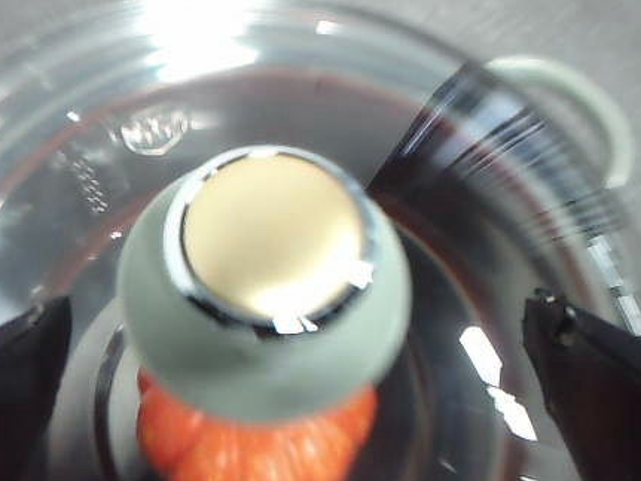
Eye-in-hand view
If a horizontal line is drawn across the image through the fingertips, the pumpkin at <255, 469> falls below it.
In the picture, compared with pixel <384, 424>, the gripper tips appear higher.
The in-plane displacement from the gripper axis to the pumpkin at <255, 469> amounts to 1.4 cm to the left and 8.4 cm down.
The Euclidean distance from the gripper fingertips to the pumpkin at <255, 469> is 9.7 cm.
